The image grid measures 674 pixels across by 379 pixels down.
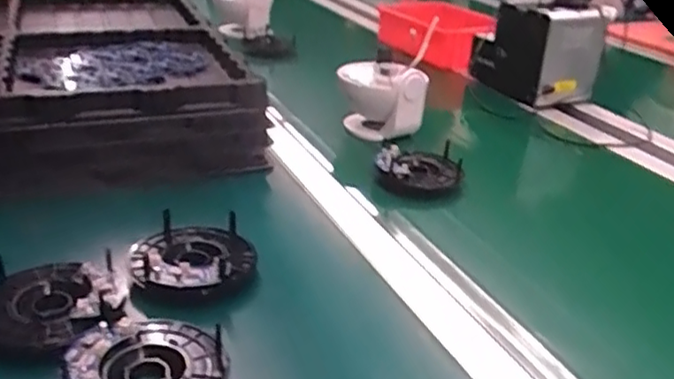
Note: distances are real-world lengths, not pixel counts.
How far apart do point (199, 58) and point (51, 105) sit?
304 millimetres

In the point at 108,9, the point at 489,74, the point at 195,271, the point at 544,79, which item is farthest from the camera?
the point at 108,9

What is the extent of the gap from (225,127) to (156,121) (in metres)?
0.08

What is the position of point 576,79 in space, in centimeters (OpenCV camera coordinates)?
(39.9, -18.3, 108.1)

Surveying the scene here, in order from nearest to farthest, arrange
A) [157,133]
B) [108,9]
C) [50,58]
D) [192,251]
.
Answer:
[192,251], [157,133], [50,58], [108,9]

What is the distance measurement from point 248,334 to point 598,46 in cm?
84.3

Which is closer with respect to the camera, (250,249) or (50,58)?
(250,249)

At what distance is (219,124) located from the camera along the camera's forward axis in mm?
722

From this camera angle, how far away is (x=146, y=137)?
696 millimetres

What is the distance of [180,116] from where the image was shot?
0.70 m

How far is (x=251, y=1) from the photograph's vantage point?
1.50 m

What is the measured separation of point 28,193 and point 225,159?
200 mm

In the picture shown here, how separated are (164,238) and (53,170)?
0.15m

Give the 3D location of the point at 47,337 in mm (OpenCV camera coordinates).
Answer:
(-197, 101, 449)

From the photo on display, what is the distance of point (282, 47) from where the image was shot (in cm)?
132.4

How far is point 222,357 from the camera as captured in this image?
17.34 inches

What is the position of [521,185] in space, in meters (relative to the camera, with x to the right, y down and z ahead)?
(0.319, -0.008, 1.124)

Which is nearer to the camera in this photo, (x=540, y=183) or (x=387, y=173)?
(x=387, y=173)

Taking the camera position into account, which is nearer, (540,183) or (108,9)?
(540,183)

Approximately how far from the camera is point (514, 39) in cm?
108.4

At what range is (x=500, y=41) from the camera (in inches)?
44.33

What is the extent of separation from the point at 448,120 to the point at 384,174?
553 millimetres

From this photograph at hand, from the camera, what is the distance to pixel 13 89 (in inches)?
26.81
